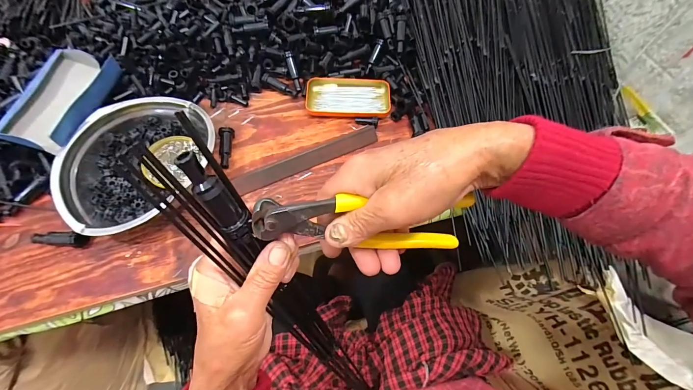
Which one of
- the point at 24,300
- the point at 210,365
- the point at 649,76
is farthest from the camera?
the point at 649,76

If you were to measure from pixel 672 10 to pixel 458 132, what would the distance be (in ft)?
2.08

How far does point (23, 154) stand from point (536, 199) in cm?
66.1

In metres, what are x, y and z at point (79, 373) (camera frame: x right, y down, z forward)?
(-0.659, 0.440, 0.785)

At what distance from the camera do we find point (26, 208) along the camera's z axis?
1.502ft

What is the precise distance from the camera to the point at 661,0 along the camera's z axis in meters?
0.54

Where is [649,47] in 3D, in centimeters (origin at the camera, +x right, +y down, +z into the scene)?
(54.3, -26.5, 57.1)

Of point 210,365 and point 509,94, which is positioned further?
point 509,94

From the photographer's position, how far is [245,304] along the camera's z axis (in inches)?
8.71

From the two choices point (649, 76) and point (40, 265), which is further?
point (649, 76)

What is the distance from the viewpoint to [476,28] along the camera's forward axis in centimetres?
58.3

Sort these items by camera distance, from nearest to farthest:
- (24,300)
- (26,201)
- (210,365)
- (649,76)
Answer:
(210,365) < (24,300) < (26,201) < (649,76)

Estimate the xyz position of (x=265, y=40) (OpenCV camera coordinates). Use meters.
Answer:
(-0.156, -0.298, 0.614)

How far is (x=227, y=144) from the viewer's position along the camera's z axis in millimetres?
505

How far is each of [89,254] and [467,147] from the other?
1.649ft

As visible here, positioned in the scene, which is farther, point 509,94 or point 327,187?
point 509,94

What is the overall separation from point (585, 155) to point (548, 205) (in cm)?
4.3

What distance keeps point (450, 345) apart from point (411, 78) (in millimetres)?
454

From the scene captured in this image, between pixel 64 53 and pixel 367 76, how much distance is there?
49.6 cm

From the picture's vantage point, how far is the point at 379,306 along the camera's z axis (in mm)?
664

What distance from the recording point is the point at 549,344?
0.71 metres

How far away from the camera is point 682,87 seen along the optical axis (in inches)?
21.15

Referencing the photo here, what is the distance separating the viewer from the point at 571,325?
2.217 feet
